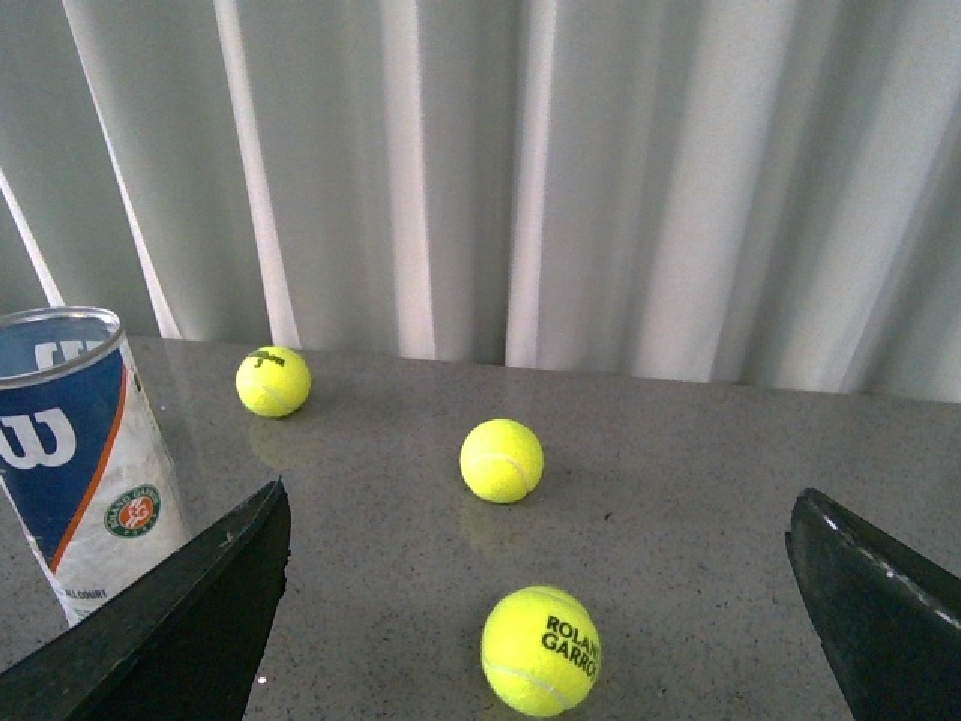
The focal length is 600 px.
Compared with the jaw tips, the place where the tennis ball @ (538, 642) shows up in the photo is lower.
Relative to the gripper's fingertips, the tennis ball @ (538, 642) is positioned 21mm right, 208mm down and 120mm forward.
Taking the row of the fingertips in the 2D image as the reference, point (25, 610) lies below it.
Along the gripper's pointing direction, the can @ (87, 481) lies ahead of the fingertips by 130mm.
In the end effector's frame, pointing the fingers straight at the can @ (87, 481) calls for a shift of 186mm left and 109mm down.
